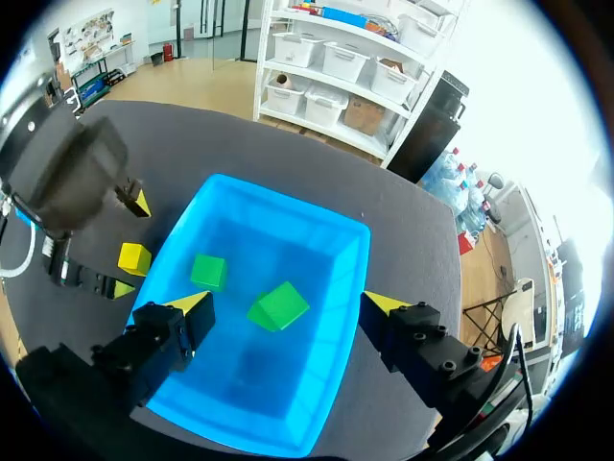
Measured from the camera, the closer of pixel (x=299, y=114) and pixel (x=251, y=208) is pixel (x=251, y=208).
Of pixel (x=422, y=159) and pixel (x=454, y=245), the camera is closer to pixel (x=454, y=245).
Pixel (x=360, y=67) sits 903 millimetres from the camera.
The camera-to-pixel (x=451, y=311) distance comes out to 232 millimetres.
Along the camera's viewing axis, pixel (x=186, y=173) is 274 millimetres out.
